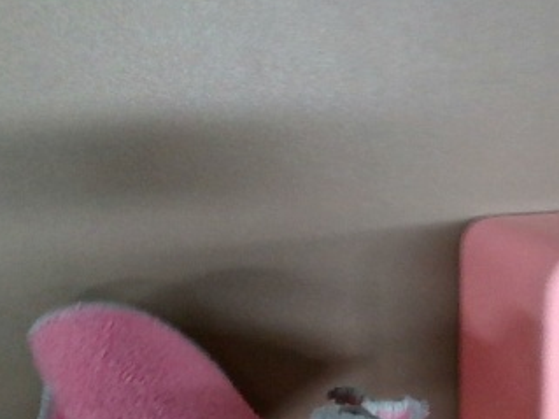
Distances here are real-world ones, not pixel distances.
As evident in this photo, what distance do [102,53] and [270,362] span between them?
13.4cm

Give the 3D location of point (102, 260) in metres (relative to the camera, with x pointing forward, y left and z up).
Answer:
(0.268, 0.066, -0.020)

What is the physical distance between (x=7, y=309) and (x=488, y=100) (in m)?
0.203

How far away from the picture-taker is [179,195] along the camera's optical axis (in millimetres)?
267

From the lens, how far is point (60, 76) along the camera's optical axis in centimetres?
25.7

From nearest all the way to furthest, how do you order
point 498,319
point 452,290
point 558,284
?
1. point 558,284
2. point 498,319
3. point 452,290

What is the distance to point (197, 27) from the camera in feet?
0.847

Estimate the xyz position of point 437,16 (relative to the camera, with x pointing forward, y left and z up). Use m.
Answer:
(0.264, -0.062, 0.075)

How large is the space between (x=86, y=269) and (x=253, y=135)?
81 millimetres

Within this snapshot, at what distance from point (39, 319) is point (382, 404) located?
0.131 m

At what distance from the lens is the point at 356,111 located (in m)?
0.267

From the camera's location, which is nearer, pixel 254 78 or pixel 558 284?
pixel 558 284

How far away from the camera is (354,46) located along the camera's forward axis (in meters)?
0.264

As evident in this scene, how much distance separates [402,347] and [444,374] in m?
0.024

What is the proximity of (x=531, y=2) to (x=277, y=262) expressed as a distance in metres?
0.145

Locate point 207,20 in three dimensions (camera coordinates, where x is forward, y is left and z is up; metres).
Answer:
(0.258, 0.025, 0.068)

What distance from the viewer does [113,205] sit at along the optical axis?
0.265 m

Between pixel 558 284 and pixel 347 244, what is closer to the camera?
pixel 558 284

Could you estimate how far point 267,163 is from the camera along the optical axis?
0.268 metres

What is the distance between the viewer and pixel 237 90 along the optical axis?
0.263 metres

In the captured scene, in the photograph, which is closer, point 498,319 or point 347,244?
point 498,319

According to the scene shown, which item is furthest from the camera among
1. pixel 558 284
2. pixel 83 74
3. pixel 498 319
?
pixel 83 74

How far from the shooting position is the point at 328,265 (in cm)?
27.6
